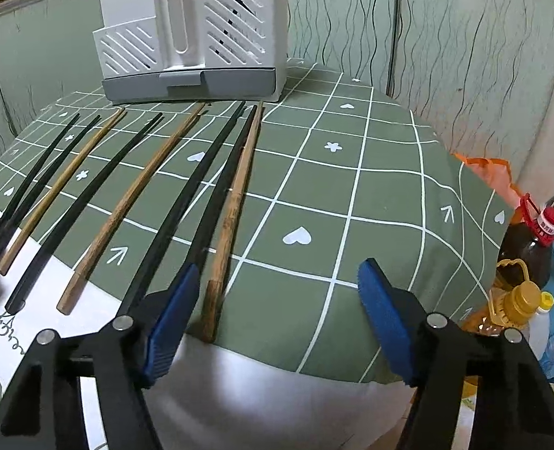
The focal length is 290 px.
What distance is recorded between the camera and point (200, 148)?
226 millimetres

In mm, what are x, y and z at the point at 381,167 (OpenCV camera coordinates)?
(78, -42, 202)

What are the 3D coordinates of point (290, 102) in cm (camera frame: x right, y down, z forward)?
(1.5, -13.5, 29.7)

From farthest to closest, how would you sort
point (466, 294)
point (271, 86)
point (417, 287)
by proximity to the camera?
point (271, 86)
point (466, 294)
point (417, 287)

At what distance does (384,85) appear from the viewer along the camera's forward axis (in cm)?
58.0

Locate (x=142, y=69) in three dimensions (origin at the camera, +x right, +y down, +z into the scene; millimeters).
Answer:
(-164, -184, 280)

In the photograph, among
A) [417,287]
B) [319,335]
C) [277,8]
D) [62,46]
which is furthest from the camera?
[62,46]

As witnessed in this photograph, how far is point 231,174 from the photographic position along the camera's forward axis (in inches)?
7.86

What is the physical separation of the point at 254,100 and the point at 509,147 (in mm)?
674

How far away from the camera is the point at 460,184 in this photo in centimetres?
20.0

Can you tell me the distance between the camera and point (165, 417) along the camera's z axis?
9.4cm

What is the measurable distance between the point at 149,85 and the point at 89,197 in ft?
0.59

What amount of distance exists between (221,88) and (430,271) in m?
0.27

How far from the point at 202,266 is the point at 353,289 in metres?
0.08

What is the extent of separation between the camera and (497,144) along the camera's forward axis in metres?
0.55

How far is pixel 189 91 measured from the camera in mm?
291

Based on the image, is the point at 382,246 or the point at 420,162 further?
the point at 420,162

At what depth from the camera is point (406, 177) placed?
0.19 m

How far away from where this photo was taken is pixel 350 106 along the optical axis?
0.29m

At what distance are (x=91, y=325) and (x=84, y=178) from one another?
0.14m

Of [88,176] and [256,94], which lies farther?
[256,94]

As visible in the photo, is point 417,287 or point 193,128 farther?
point 193,128

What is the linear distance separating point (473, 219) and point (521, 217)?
0.32 m
